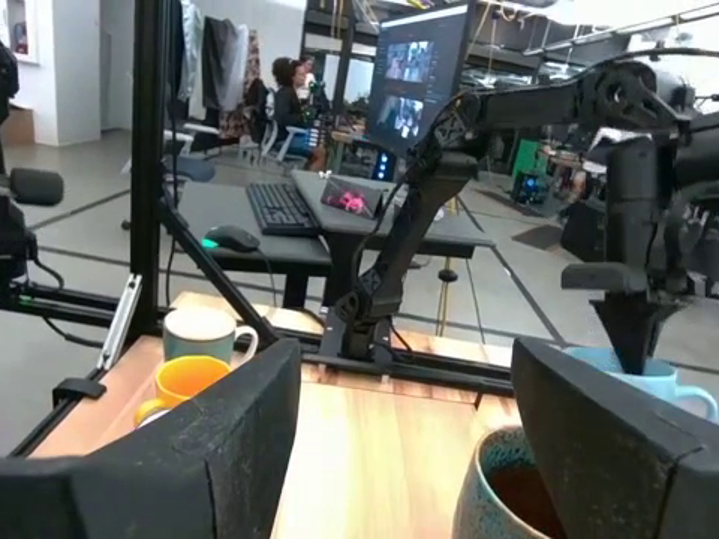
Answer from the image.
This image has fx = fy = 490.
Point [613, 321] or point [68, 313], farther from camera?
Answer: point [68, 313]
Point [670, 259] or point [556, 214], farther from camera?
Answer: point [556, 214]
Point [469, 27] or point [605, 494], farther from camera?
Answer: point [469, 27]
Under 260 centimeters from the camera, point [545, 207]? Yes or no?
Answer: no
Find the real distance, not the image one, between point [68, 313] and point [670, 259].
Answer: about 86.3 centimeters
how far is it point [613, 321] to point [605, 494]
Answer: about 39.8 centimeters
